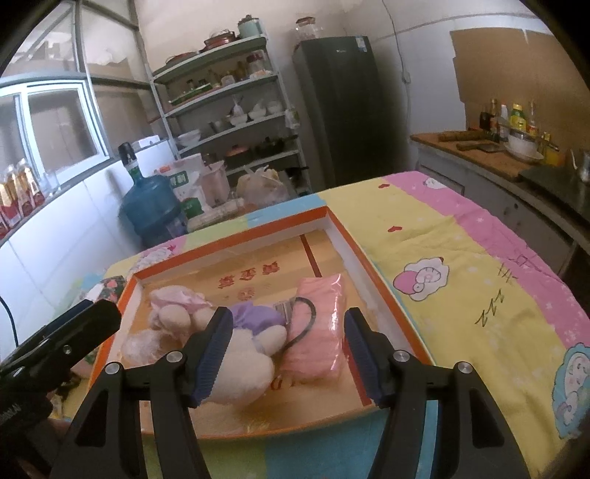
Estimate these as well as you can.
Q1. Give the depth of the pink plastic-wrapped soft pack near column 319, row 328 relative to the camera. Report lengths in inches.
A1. Seen from the camera, the pink plastic-wrapped soft pack near column 319, row 328 lies at a depth of 6.3in.

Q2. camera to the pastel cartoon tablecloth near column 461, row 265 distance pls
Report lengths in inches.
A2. Looking through the camera, the pastel cartoon tablecloth near column 461, row 265 is about 7.1in away.

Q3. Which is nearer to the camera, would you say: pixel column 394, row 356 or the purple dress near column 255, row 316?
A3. Comparing how far pixel column 394, row 356 and the purple dress near column 255, row 316 are from the camera, the nearer is pixel column 394, row 356.

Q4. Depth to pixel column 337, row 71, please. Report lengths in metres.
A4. The estimated depth of pixel column 337, row 71 from the camera is 1.242m.

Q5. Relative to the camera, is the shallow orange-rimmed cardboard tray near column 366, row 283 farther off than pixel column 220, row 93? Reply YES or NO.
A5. NO

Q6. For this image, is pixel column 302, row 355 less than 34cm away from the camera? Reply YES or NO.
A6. YES

